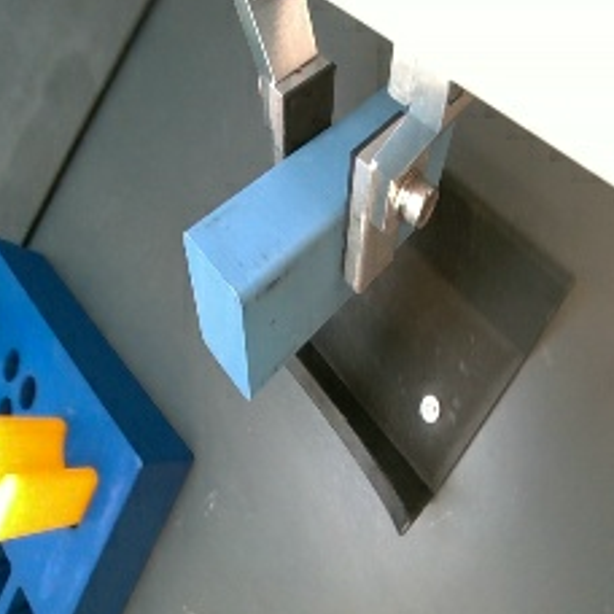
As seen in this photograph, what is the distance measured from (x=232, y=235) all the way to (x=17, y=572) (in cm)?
26.8

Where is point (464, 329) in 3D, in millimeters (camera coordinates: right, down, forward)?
(84, 9, 225)

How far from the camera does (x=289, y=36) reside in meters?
0.13

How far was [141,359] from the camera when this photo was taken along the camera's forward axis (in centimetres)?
32.0

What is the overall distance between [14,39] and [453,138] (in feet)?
1.17

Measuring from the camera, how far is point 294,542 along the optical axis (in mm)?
252

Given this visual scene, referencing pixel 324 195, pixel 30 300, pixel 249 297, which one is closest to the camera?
pixel 249 297

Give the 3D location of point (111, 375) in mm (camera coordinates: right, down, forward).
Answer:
(-140, 37, 300)

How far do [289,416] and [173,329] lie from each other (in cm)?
10.7

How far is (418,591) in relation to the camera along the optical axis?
0.725 ft

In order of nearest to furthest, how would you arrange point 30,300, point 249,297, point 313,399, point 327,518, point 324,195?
point 249,297, point 324,195, point 313,399, point 327,518, point 30,300

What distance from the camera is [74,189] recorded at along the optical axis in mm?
382

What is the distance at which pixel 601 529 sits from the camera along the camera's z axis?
194mm

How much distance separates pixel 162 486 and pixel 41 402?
0.10 m

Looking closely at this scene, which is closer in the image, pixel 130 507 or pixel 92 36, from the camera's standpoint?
pixel 130 507

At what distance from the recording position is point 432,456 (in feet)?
0.73

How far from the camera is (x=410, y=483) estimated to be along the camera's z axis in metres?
0.20

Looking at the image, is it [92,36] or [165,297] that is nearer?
[165,297]

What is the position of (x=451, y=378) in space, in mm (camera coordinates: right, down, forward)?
(76, 28, 223)

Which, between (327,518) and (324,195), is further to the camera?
(327,518)

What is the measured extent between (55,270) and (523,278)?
1.220 feet

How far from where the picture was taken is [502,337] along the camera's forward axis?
21.7cm

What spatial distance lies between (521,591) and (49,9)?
1.497 feet
